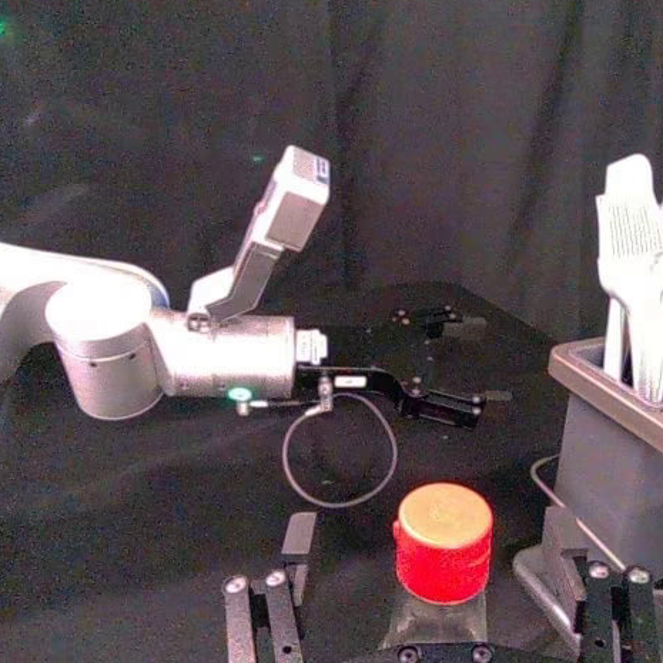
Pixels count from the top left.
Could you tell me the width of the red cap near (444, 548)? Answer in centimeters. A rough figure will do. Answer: Around 3 cm across.
